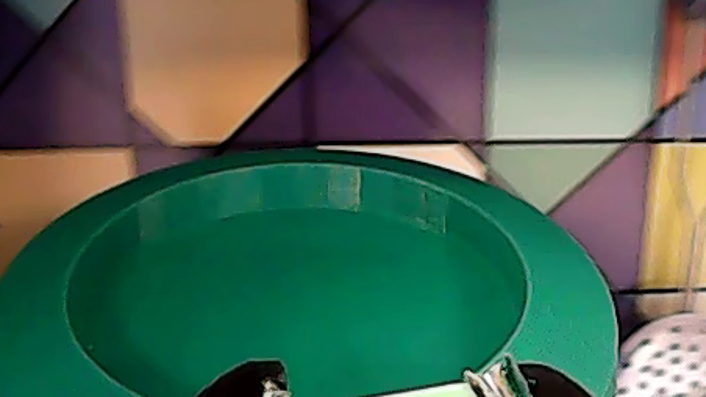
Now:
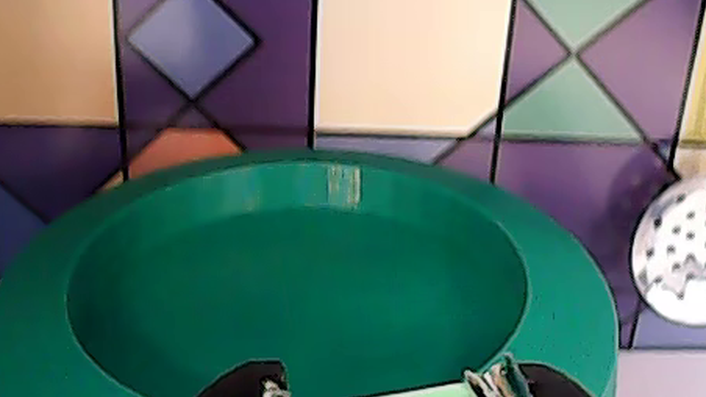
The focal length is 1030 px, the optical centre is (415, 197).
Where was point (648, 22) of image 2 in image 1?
[604, 187]
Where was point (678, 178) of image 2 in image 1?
[646, 321]
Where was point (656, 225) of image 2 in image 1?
[626, 368]
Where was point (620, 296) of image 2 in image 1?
out of view
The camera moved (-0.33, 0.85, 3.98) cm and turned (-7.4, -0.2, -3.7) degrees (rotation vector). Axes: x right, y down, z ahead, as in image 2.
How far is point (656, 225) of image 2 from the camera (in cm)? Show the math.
Match in image 1: (626, 368)
Lens distortion: small
Without the rotation = (626, 368) rotated by (7.4, 0.2, 3.7) degrees = (620, 247)
Shift in x = 620 − 656 = -36 px
Pixels from centre = 620 − 415 = 205 px
Depth = (focal length × move right − pixels from centre × move ahead) / shift = (1030 × (-0.33) − 205 × 3.98) / (-36) = (-339.9 − 815.9) / (-36) = -1155.8 / (-36) = 32.1 cm
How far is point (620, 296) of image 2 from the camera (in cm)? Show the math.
Match in image 1: out of view, so can't triangulate
Depth by eye ≈ 35.5 cm
